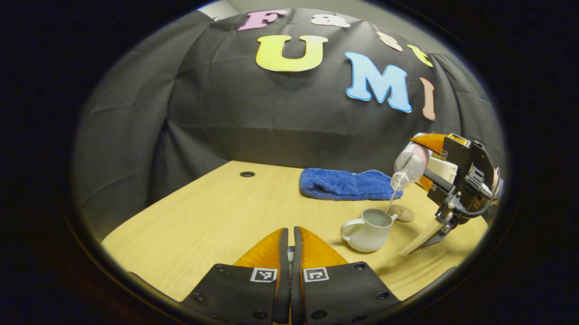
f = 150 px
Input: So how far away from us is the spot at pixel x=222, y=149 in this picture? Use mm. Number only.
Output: 638
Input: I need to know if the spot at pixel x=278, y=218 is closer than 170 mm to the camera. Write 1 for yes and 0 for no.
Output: 0
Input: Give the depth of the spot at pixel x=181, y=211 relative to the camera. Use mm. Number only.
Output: 246
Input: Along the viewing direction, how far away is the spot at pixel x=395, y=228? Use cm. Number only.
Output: 24.7
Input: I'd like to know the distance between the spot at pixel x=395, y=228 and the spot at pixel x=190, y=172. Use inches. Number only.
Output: 35.4
